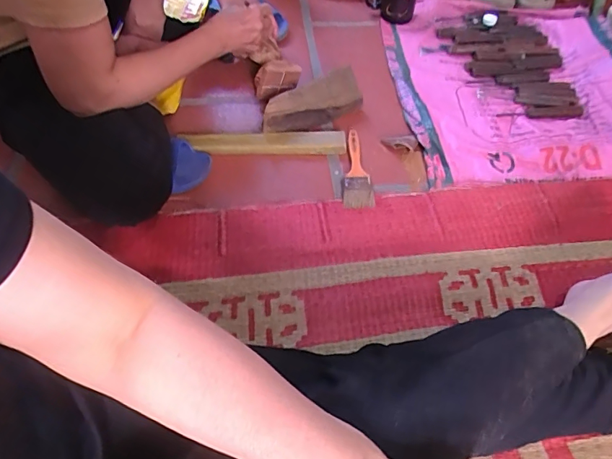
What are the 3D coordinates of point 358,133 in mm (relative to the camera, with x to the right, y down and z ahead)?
(95, -172, 776)

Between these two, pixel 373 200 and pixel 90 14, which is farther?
pixel 373 200

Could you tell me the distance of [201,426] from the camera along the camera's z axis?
29.9 cm

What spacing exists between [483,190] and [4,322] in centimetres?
64.1

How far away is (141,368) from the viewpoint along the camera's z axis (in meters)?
0.303

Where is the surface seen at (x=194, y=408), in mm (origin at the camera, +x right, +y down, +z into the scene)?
(-73, 118, 296)

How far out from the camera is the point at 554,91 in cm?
82.0

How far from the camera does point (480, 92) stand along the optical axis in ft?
2.733

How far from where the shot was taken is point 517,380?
0.383 m

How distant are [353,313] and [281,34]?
0.556m

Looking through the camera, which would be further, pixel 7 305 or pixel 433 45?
pixel 433 45

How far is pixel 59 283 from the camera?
0.265 metres

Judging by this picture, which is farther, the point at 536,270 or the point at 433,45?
the point at 433,45

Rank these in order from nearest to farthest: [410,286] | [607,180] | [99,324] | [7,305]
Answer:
[7,305] → [99,324] → [410,286] → [607,180]

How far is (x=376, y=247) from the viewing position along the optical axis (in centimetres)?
63.9

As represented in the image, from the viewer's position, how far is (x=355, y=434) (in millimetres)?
306

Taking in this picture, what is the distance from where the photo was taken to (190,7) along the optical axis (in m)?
0.943

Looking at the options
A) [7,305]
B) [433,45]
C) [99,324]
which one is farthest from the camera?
[433,45]

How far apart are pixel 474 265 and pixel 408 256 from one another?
3.72 inches

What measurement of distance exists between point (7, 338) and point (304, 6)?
89.5cm

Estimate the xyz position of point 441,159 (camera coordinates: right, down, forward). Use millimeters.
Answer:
(229, -118, 722)

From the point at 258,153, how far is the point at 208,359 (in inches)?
19.65

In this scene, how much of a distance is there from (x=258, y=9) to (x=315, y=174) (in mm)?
276
